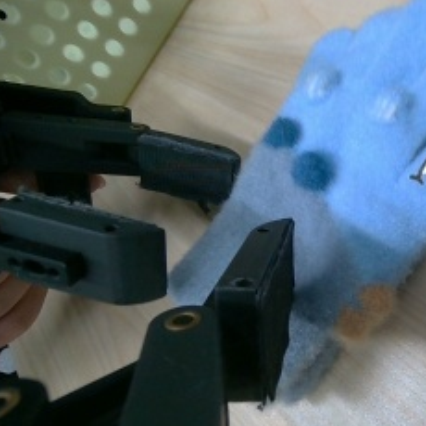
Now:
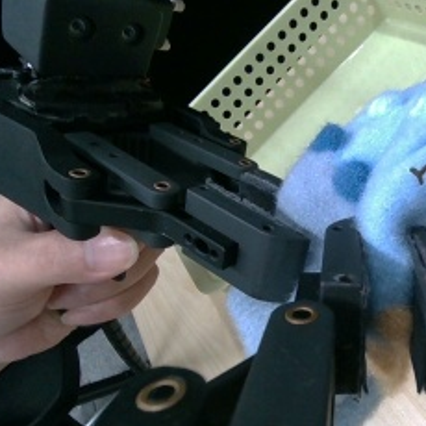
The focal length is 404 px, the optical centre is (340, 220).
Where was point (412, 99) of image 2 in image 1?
moved
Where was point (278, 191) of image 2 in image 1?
moved
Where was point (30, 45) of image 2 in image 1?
out of view
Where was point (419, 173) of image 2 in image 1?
moved
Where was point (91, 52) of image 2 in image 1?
out of view
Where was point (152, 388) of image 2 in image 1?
on the gripper
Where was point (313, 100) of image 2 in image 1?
out of view
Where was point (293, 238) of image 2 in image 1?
moved
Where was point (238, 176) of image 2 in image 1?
moved
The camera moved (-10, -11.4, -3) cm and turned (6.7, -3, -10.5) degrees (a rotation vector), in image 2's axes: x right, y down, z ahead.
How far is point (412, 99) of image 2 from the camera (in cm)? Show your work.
Match in image 1: it moved, so can't triangulate
Depth ~ 9.4 cm
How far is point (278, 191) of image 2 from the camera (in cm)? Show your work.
Match in image 1: it moved, so can't triangulate
Depth ~ 13.2 cm
